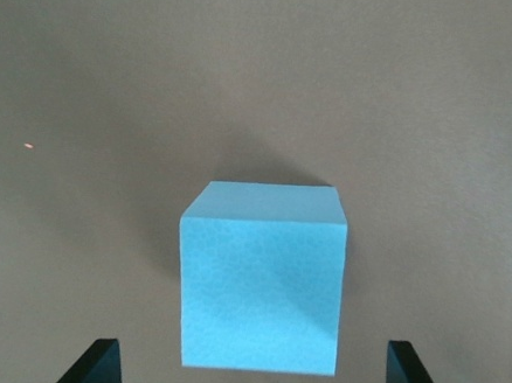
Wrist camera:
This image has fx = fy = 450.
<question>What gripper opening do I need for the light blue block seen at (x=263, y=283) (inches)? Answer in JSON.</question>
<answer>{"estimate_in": 2.2}</answer>
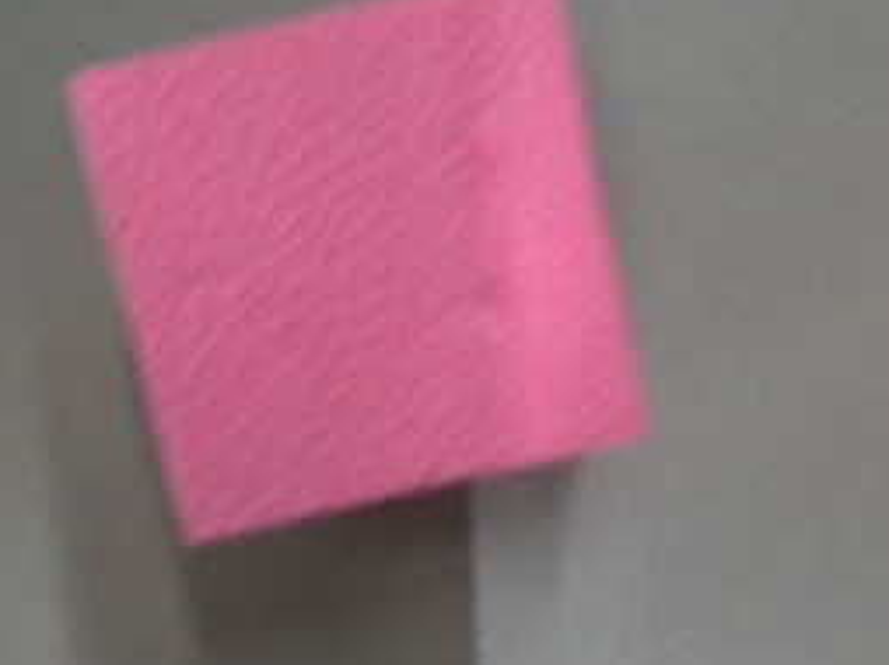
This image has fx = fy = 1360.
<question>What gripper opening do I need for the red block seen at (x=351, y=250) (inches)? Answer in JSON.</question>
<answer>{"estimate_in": 2.3}</answer>
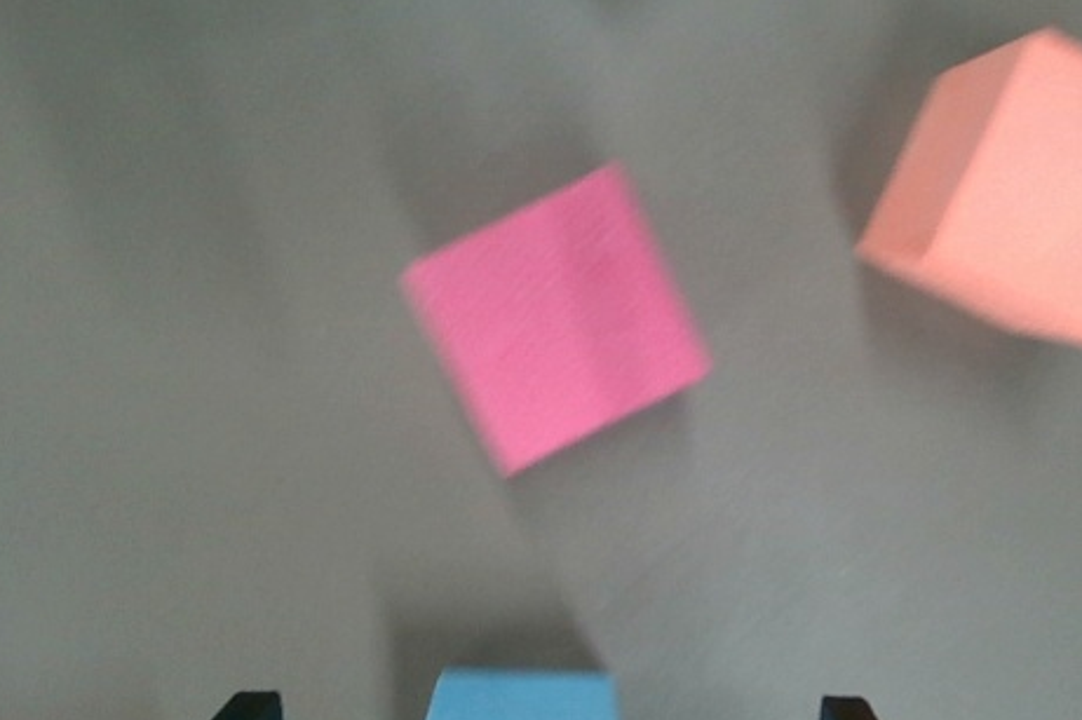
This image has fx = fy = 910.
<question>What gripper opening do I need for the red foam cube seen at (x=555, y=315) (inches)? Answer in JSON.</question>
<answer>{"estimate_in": 2.4}</answer>
